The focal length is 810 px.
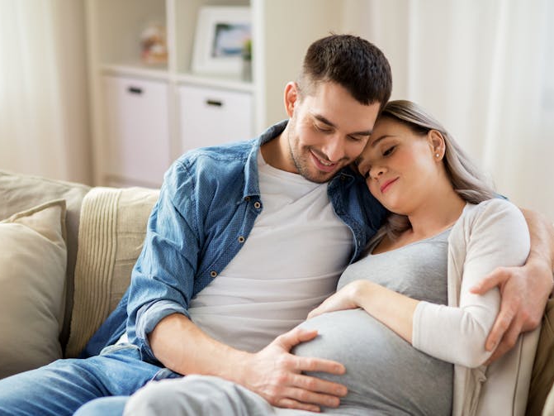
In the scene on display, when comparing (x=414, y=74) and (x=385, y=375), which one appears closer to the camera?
(x=385, y=375)

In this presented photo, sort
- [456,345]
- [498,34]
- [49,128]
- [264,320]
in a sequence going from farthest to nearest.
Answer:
[49,128], [498,34], [264,320], [456,345]

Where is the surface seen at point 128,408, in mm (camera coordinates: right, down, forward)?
(-246, 331, 1342)

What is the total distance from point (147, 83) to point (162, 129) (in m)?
0.22

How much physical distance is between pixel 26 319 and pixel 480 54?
1.95 meters

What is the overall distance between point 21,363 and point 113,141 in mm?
2232

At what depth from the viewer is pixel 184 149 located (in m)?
3.65

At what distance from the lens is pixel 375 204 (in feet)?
6.35

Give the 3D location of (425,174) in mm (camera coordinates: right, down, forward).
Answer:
(328, -75, 1778)

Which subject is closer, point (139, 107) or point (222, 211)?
point (222, 211)

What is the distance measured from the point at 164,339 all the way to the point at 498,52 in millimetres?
1815

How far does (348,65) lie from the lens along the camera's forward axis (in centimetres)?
174

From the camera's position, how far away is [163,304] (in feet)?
5.60

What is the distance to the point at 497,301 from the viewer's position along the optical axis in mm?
1553

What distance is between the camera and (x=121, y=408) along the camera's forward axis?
4.74 feet

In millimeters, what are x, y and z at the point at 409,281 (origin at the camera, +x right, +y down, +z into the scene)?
(271, 151, 1657)

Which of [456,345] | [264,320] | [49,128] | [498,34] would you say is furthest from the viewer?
[49,128]

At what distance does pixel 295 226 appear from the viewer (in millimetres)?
1850

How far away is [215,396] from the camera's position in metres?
1.43

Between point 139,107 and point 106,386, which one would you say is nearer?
point 106,386

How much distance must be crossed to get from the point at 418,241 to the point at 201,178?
508 mm

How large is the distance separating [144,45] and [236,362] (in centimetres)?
266

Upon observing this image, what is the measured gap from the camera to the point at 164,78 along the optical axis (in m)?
3.63
